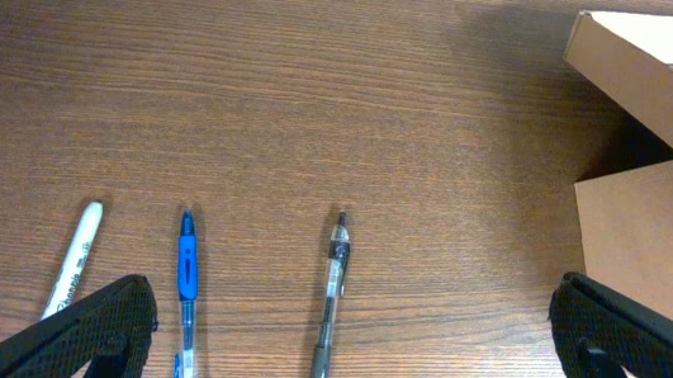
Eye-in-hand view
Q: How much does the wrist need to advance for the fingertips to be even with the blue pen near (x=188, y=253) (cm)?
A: Close to 13.9 centimeters.
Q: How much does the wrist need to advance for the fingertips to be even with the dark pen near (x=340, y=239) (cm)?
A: Close to 15.9 centimeters.
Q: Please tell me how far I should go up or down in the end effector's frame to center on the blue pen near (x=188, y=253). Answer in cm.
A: The up/down offset of the blue pen near (x=188, y=253) from the tool axis, in the tool frame, is 10.5 centimeters down.
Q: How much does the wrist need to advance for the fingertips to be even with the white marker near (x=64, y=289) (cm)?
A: Close to 11.6 centimeters.
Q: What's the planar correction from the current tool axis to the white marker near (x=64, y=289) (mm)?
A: Move the gripper 182 millimeters left and 115 millimeters down.
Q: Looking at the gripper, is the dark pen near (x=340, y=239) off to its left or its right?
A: That's left.
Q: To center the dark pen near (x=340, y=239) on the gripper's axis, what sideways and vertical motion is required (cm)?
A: The in-plane displacement from the gripper axis to the dark pen near (x=340, y=239) amounts to 1.3 centimeters left and 10.9 centimeters down.
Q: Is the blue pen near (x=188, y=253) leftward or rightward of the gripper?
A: Confirmed: left.
